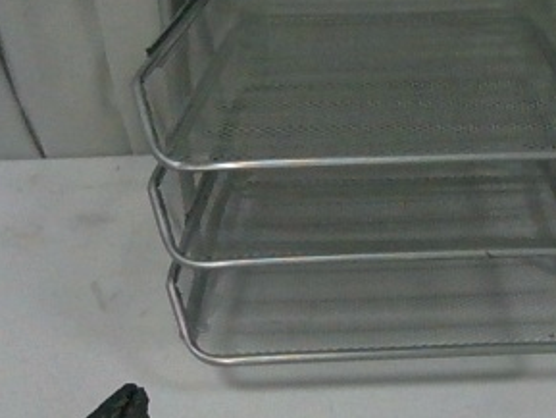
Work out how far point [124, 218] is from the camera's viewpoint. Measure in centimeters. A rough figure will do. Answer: 67 cm.
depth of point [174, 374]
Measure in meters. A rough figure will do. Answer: 0.50 m.
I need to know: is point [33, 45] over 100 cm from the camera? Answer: No.
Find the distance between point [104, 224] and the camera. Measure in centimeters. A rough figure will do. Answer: 67 cm.
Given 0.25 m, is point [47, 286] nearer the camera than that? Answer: No.
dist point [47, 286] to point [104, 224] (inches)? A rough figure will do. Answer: 3 in.
